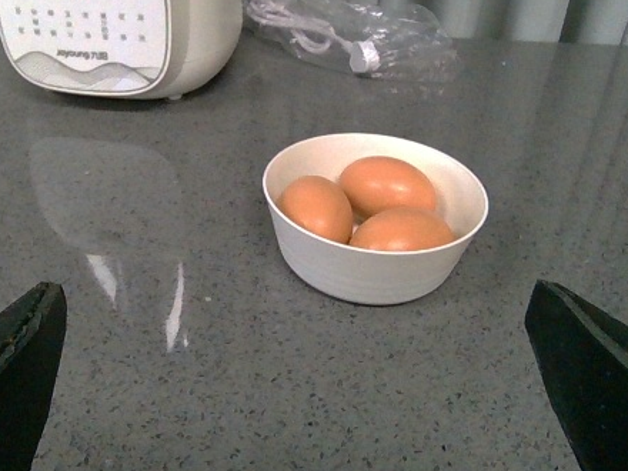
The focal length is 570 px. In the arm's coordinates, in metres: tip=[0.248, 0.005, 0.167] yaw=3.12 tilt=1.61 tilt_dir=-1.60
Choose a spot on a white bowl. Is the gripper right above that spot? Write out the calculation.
White bowl: pixel (374, 266)
Where the gripper would land: below the image
Gap right in the image ≈ 0.052 m
Gap up in the image ≈ 0.134 m
Image right, in the arm's axes = (cos(yaw), sin(yaw)) = (cos(3.12), sin(3.12)) = (-1.000, 0.022)
Image up, in the arm's axes = (-sin(yaw), cos(yaw)) = (-0.022, -1.000)
Move = gap right · image right + gap up · image up = 0.052 · (-1.000, 0.022) + 0.134 · (-0.022, -1.000) = (-0.055, -0.133) m
Goal = tip + move = (0.248, 0.005) + (-0.055, -0.133) = (0.193, -0.128) m
Length of the move = √((-0.055)² + (-0.133)²) = 0.144 m
Lined up (within 0.02 m)? 0.144 ≥ 0.02, so no
